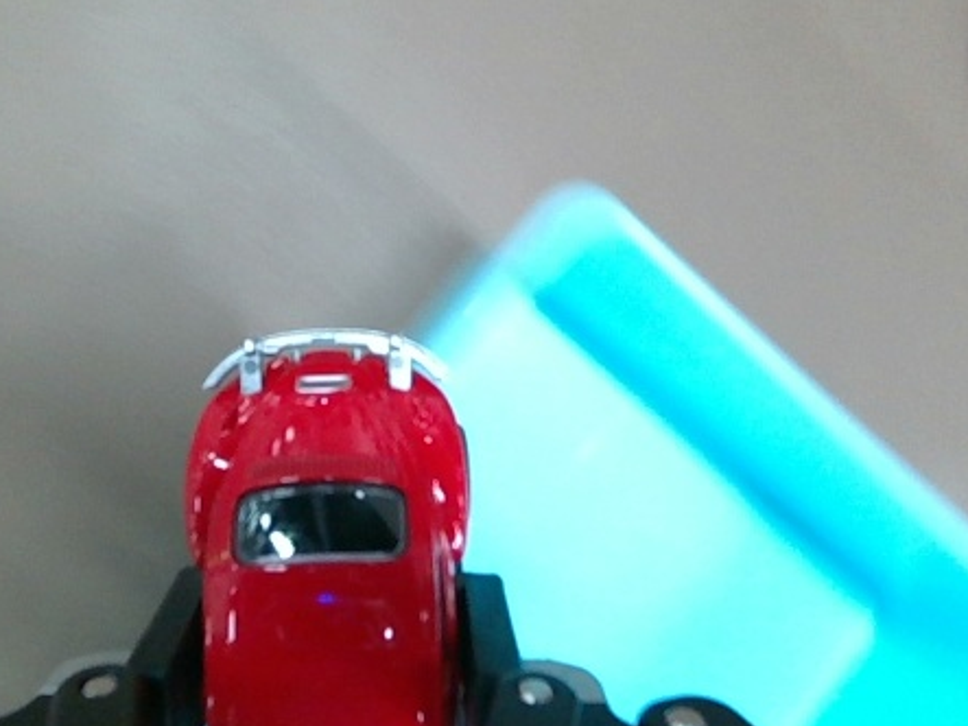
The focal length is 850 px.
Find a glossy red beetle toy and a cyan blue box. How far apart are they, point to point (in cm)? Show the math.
Glossy red beetle toy: at (326, 606), depth ≈ 12.4 cm
Cyan blue box: at (724, 530), depth ≈ 33.3 cm
Offset in the image plane ≈ 14.5 cm
Depth offset = 33.3 − 12.4 = 20.9 cm
Total distance = √(offset in the image plane² + depth offset²) = √(14.5² + 20.9²) = 25.4 cm
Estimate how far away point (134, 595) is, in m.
0.30
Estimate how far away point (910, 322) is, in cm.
34.3
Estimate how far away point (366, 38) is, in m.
0.30
